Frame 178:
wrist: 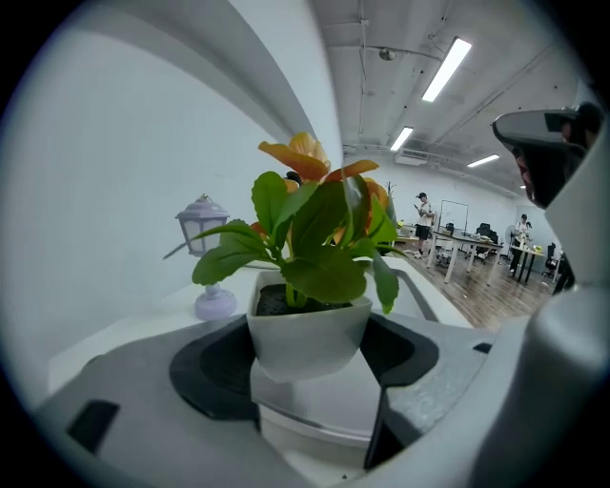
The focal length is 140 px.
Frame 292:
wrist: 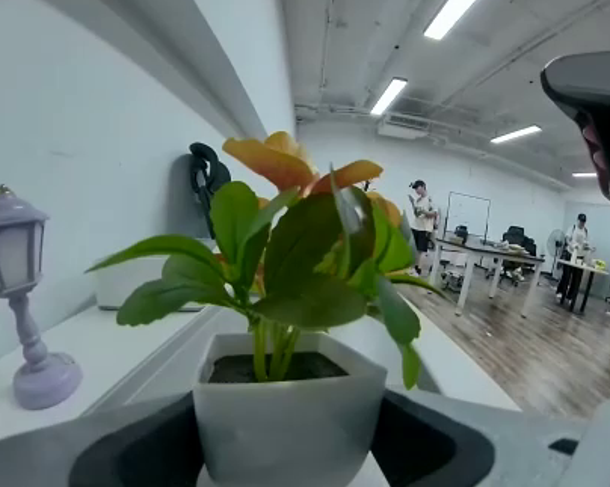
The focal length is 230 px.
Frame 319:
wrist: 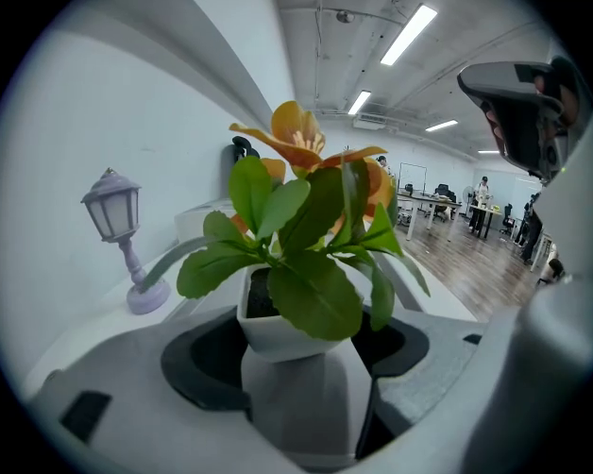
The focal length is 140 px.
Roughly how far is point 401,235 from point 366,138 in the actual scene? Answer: roughly 3830 mm
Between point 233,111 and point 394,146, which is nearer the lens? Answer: point 233,111
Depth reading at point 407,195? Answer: roughly 2202 mm
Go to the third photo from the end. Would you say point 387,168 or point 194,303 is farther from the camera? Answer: point 387,168
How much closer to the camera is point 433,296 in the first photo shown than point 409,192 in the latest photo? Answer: 2132 mm
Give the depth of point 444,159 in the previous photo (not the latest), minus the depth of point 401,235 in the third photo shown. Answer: 2658 mm
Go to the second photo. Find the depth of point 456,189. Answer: roughly 5165 mm
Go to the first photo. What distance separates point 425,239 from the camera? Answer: roughly 3330 mm
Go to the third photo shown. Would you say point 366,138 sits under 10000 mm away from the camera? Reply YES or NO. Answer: YES
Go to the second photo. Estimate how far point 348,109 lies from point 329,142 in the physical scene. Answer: roughly 819 mm
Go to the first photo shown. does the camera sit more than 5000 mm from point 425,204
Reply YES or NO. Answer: NO
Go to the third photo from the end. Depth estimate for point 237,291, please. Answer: roughly 287 mm
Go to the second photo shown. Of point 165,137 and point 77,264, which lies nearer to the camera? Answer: point 77,264
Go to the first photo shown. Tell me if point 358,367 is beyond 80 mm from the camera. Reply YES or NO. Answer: YES
